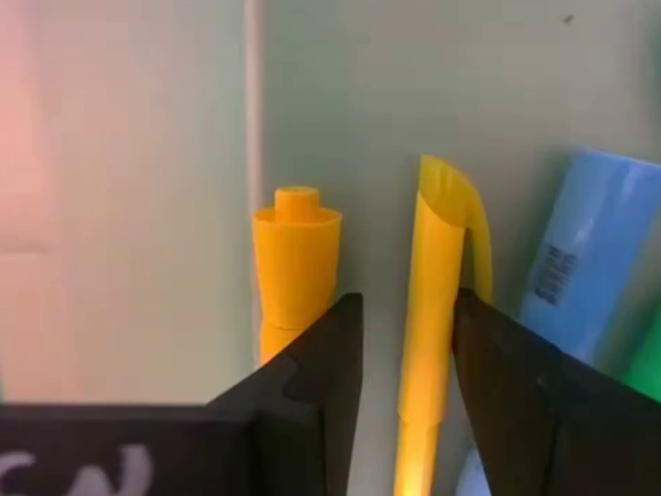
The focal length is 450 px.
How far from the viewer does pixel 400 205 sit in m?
0.094

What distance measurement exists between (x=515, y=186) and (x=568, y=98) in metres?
0.020

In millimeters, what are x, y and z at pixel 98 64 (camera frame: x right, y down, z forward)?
(-46, -37, 92)

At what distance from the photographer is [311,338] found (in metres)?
0.080

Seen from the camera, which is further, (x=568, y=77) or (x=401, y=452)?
(x=401, y=452)

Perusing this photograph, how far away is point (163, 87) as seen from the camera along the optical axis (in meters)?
0.092

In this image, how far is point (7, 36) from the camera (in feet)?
0.305

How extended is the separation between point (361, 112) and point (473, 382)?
0.196 feet

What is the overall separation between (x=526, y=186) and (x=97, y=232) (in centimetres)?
9.6

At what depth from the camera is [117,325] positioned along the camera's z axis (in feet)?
0.362

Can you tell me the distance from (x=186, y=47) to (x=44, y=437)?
7.6 centimetres

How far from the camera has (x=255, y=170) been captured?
9.5cm

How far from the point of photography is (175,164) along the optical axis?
0.097 meters

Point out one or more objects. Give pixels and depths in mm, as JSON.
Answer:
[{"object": "yellow highlighter", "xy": [433, 303], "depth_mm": 96}, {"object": "orange marker", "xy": [296, 256], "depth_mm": 90}]

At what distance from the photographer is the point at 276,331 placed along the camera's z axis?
98 millimetres

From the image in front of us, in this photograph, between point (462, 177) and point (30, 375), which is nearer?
point (462, 177)

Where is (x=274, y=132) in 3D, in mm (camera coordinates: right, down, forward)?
(-11, -24, 92)

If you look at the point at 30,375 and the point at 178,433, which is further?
the point at 30,375
